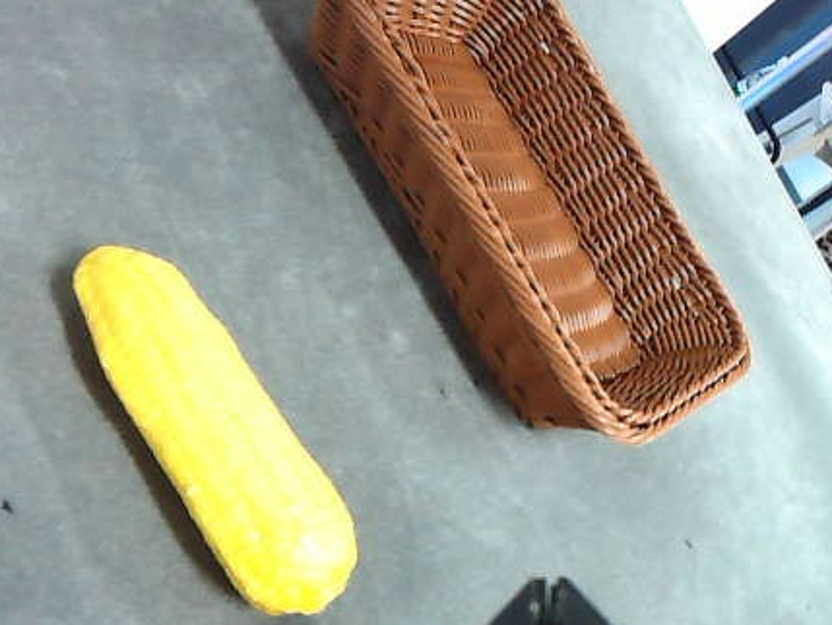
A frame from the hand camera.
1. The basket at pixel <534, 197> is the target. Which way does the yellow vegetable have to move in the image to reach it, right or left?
right
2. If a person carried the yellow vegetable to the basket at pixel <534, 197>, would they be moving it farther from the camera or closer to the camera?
farther
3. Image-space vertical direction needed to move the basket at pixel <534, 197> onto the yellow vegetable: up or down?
down
